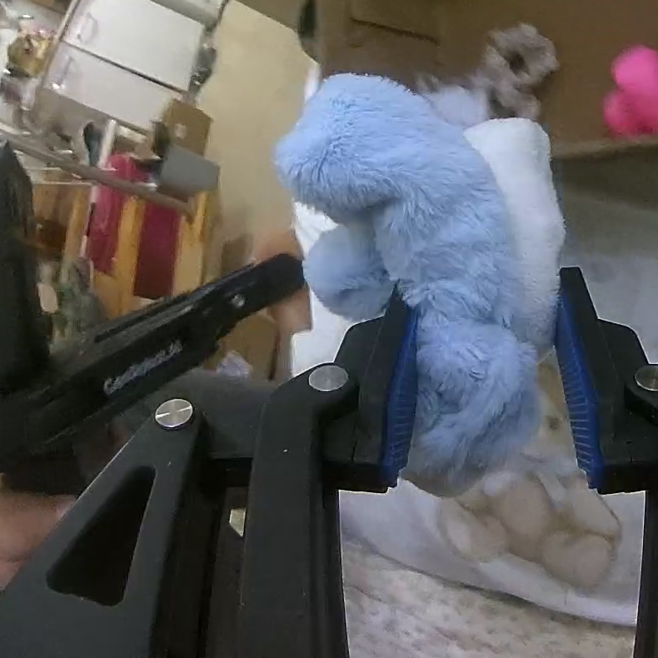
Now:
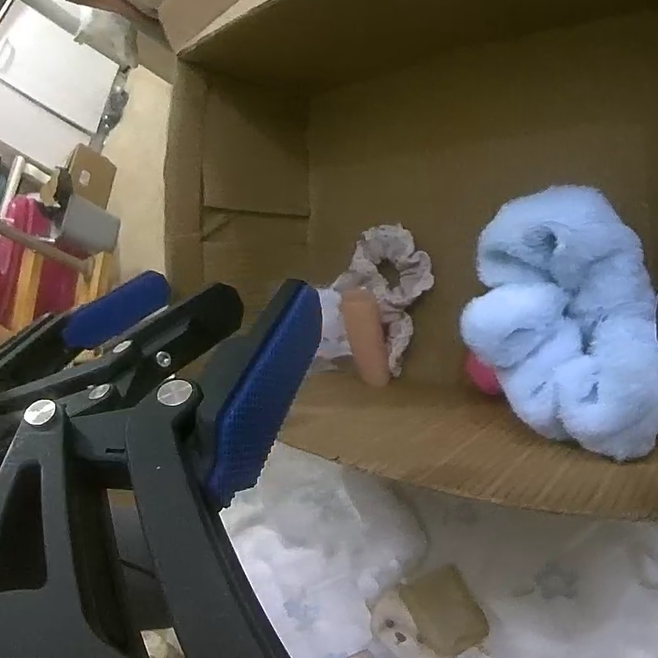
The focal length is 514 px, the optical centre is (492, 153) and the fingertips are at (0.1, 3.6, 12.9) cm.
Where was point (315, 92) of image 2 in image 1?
out of view
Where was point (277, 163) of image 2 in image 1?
out of view
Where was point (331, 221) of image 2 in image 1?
[459, 36]
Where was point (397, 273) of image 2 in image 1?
[523, 61]
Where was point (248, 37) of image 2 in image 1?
out of view
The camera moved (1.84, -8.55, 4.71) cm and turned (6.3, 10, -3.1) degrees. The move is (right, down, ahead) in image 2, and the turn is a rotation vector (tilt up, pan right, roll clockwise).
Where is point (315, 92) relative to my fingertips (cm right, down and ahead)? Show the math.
Match in image 1: out of view, so can't triangulate
Depth by eye ≈ 31.6 cm
Right of the camera ≈ -11.5 cm
Down from the camera ≈ -3.9 cm
From the fingertips = (right, down, depth) − fingertips = (-11.5, -3.9, 31.6) − (0.1, 3.6, 12.9) = (-11.6, -7.5, 18.7) cm
Is that point where the fingertips would close? no
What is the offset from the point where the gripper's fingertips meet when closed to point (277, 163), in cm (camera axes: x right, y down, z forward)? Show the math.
Match in image 1: out of view, so can't triangulate
Depth by eye ≈ 29.4 cm
Right of the camera ≈ -13.1 cm
Down from the camera ≈ 0.6 cm
From the fingertips = (right, down, depth) − fingertips = (-13.1, 0.6, 29.4) − (0.1, 3.6, 12.9) = (-13.2, -3.0, 16.5) cm
Is that point where the fingertips would close? no
